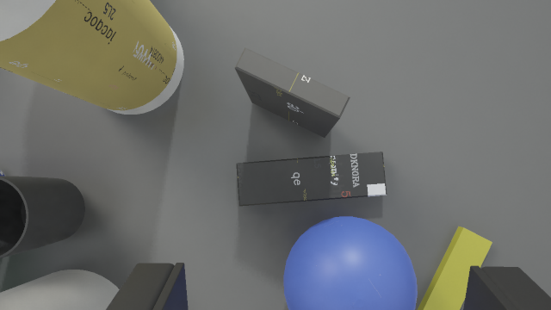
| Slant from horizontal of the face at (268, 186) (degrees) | 0 |
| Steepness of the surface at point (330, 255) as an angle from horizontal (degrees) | 39 |
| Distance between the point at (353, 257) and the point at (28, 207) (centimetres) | 15.8 |
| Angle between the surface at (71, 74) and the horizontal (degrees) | 90 |
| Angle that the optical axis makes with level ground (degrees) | 85 |
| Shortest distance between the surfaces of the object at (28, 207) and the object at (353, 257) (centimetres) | 12.8 |
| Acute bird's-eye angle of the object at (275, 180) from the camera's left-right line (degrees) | 4 |
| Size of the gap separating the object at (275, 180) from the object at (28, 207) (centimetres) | 9.8 |
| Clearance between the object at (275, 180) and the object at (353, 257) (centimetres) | 1.4 |
